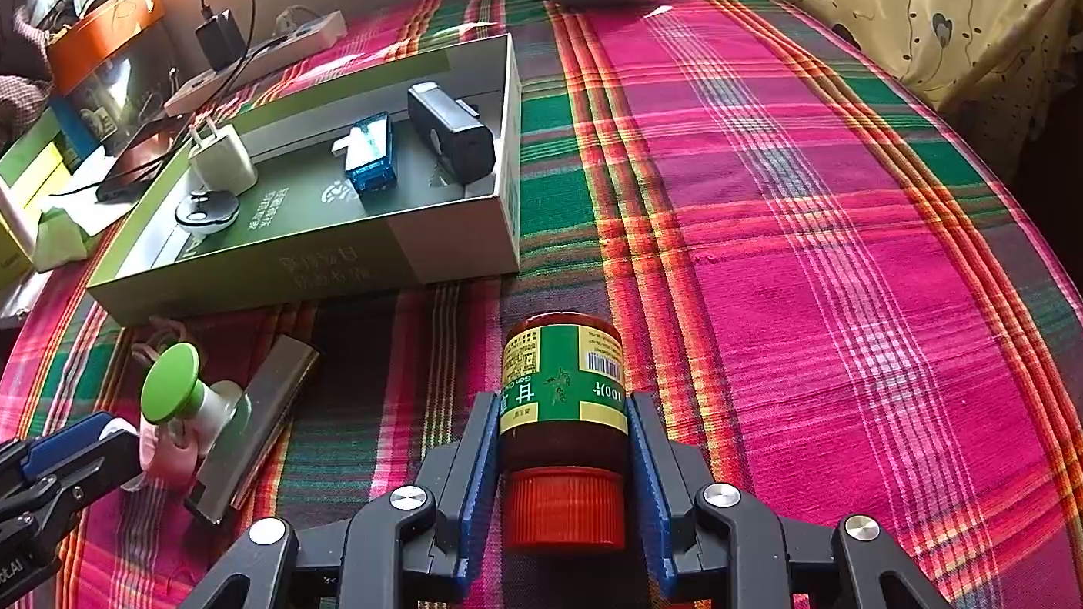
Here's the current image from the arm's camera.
- How wide is the red-capped bottle where the fingers would close on it?
- 28 millimeters
- How far away from the viewer does the white charger sit?
- 225 millimeters
